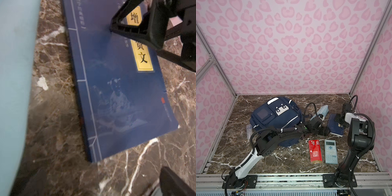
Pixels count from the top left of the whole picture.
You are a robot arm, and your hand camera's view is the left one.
You point straight at the yellow label at (143, 60) after moving 58 mm right and 49 mm up.
Measured along the approach axis, the fingertips are short of the yellow label at (143, 60) by 121 mm.
